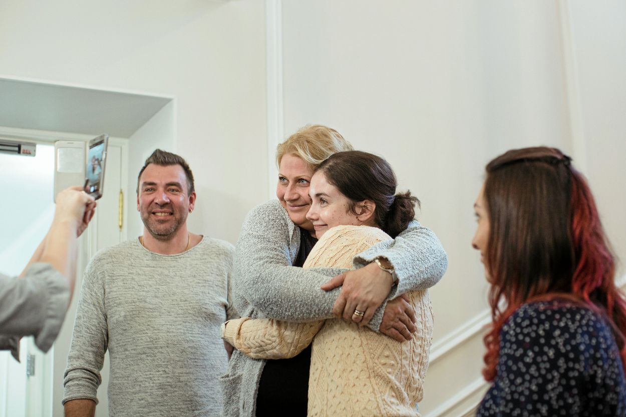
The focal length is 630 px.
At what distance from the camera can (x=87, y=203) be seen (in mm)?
1386

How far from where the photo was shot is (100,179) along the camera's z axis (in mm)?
1429

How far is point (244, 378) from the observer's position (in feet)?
5.27

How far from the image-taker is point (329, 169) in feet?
5.32

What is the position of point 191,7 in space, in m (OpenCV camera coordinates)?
(-0.57, -0.95, 2.96)

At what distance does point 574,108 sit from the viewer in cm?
263

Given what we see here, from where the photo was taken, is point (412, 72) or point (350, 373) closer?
point (350, 373)

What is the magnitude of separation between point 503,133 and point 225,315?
146 centimetres

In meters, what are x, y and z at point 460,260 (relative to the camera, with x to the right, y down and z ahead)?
(0.65, 0.23, 2.77)

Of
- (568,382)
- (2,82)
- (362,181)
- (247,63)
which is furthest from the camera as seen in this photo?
(247,63)

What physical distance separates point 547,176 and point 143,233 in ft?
6.36

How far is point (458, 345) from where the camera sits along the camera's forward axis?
2.68 meters

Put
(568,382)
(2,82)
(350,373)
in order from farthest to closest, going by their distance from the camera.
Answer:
(2,82)
(350,373)
(568,382)

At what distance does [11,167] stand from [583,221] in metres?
3.37

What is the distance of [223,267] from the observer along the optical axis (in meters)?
2.48

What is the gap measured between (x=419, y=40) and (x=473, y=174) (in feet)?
2.27

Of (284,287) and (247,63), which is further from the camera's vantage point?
(247,63)

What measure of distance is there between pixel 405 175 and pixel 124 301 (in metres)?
1.35

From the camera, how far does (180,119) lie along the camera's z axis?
286cm

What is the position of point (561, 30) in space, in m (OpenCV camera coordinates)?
(1.08, -0.77, 2.72)

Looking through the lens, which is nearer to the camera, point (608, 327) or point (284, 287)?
point (608, 327)

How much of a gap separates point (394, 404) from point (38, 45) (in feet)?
7.11

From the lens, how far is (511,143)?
9.16 ft
